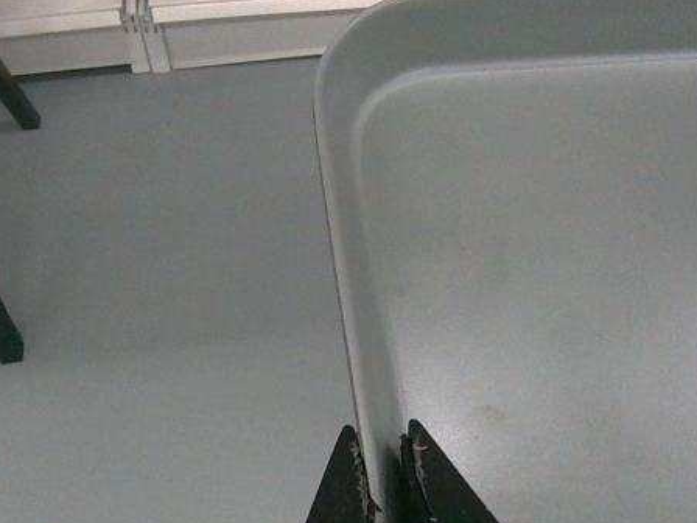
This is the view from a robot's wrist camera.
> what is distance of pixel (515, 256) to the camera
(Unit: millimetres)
128 millimetres.
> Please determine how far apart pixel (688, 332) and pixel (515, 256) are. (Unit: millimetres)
35 millimetres.
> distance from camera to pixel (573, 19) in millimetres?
149 millimetres.
